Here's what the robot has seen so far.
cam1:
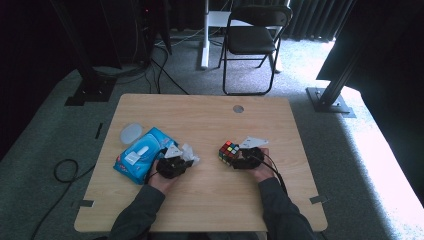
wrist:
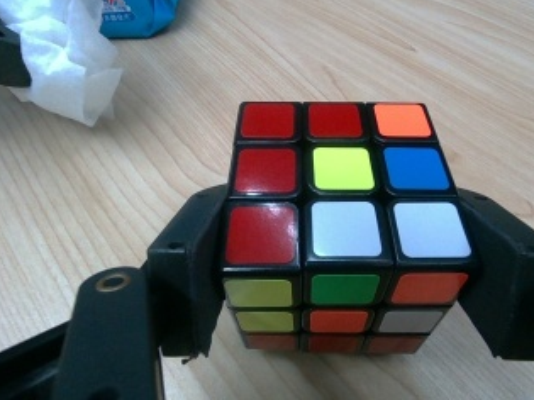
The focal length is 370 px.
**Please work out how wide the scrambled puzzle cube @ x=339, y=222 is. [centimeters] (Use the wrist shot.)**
about 4.8 cm

